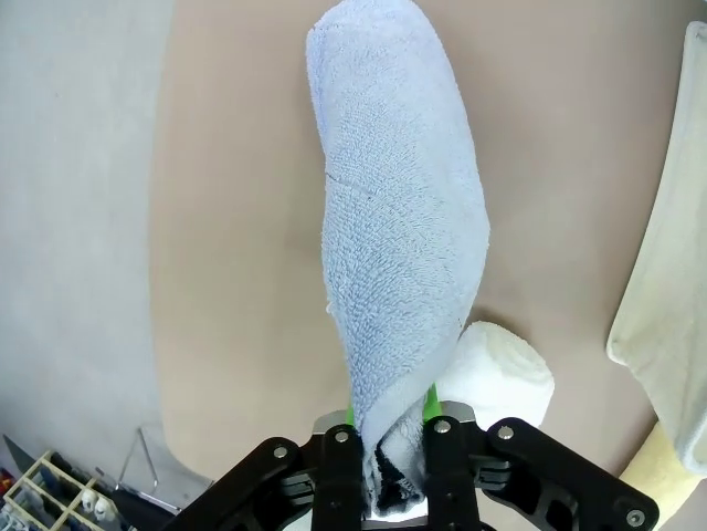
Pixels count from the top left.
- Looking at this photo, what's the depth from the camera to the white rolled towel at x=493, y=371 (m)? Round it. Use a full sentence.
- The white rolled towel at x=493, y=371 has a depth from the camera of 0.22 metres.
